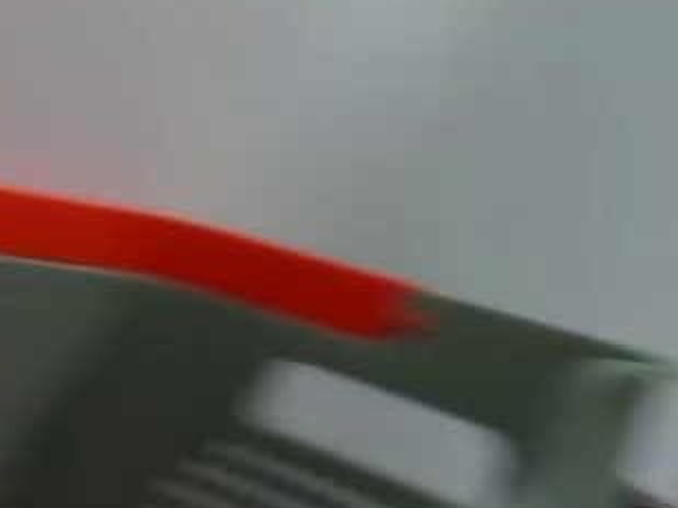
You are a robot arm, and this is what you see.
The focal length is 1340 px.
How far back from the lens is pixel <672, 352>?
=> 0.958 m
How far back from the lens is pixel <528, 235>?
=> 0.803 m
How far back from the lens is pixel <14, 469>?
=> 0.499 m
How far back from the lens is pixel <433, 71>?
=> 0.692 m
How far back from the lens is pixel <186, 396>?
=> 0.479 m
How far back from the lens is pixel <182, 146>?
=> 0.576 m
